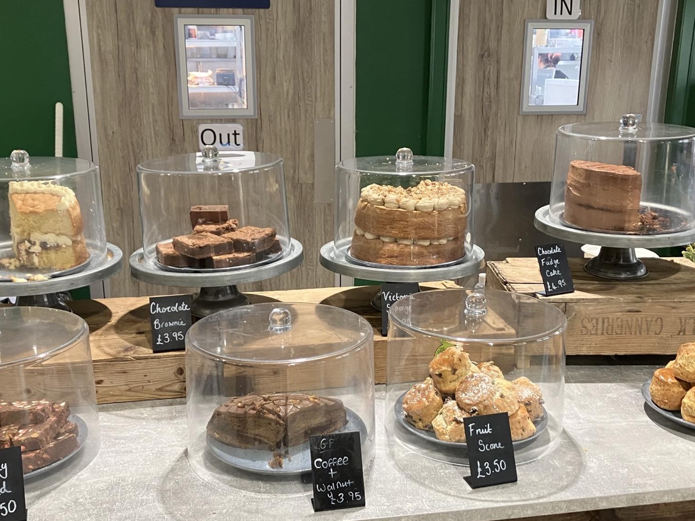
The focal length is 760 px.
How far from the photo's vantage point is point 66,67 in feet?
11.3

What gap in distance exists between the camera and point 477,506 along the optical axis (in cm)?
122

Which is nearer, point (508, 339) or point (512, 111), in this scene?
point (508, 339)

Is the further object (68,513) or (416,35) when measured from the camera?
(416,35)

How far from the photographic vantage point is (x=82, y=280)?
1580mm

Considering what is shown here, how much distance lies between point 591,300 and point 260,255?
29.3 inches

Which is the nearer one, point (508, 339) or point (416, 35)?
point (508, 339)

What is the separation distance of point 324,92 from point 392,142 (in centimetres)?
42

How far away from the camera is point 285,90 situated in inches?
143

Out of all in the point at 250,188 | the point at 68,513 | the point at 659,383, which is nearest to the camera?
the point at 68,513

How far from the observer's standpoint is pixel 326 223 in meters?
3.83

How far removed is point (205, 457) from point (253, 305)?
1.03 ft

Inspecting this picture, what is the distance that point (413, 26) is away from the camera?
3652 millimetres

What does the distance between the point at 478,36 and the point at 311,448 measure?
291cm

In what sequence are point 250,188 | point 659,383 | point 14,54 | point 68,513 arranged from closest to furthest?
point 68,513 < point 659,383 < point 250,188 < point 14,54

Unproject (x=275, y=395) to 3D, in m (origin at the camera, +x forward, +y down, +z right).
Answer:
(1.29, 0.23, -0.12)

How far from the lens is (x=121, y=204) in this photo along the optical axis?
11.8ft

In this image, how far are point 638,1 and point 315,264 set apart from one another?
2063mm

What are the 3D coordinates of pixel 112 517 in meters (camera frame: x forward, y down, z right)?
(1.19, 0.41, -0.37)

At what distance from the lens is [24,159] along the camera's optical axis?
1768 mm

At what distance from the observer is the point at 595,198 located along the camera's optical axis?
5.81ft

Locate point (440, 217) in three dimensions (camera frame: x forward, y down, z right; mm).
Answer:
(1677, -95, 204)

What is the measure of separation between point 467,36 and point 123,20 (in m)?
1.59
